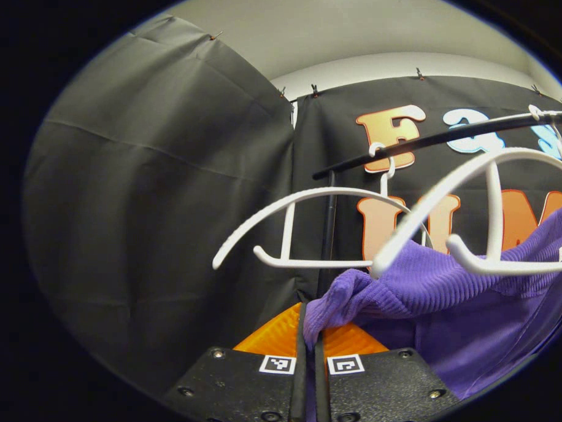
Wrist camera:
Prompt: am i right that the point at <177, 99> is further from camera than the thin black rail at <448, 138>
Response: Yes

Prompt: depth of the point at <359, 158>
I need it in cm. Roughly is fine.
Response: About 28 cm

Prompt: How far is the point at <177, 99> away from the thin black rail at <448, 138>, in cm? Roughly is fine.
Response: About 62 cm

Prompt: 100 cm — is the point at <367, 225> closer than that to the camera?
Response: Yes

